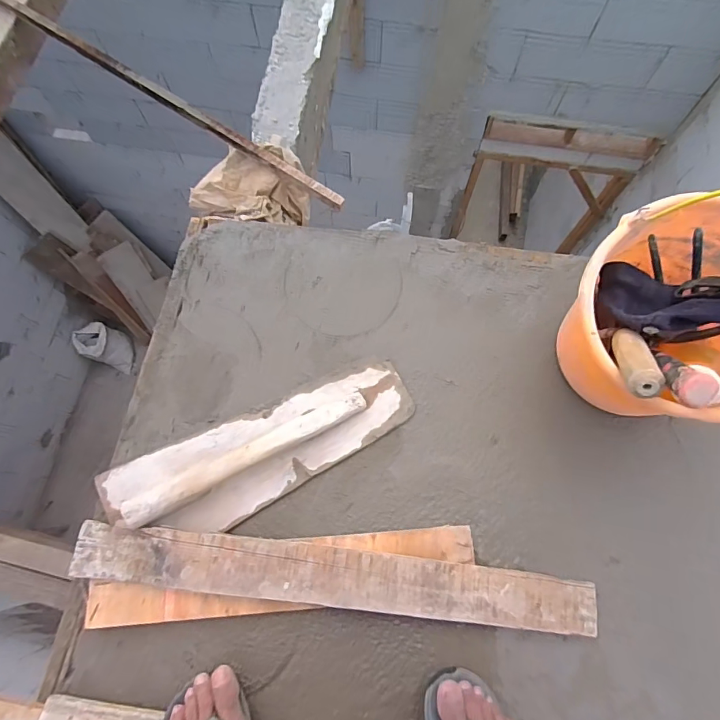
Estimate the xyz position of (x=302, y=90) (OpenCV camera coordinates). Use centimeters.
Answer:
(-13.4, -62.8, 101.7)

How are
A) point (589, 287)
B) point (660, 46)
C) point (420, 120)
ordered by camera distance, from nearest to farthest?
point (589, 287) → point (660, 46) → point (420, 120)

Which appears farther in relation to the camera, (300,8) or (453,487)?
(300,8)

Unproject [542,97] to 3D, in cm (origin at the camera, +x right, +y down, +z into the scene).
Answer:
(83.6, -120.7, 200.2)

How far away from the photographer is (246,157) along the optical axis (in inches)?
37.00

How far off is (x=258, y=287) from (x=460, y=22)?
65.52 inches

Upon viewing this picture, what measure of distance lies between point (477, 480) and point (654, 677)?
313 mm

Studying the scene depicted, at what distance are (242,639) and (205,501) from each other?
19.2 centimetres

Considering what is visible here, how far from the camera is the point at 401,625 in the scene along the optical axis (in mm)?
607

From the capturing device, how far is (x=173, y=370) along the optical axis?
717 millimetres

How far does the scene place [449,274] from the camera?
29.92 inches

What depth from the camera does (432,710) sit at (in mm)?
533

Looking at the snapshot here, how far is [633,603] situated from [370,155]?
2.47 metres

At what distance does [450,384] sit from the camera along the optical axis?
27.99 inches

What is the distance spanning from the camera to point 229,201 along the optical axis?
0.87 meters

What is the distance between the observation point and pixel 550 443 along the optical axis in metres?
0.69

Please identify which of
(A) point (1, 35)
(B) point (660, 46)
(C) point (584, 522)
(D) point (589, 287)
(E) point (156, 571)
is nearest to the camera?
(D) point (589, 287)

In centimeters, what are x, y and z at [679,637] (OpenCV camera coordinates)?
(41.4, 35.9, 56.5)

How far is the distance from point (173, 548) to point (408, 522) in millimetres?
332

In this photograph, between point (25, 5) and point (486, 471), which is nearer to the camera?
point (486, 471)

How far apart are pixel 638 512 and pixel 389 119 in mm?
2223

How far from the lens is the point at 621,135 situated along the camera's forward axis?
2094 mm

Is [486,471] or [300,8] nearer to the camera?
[486,471]
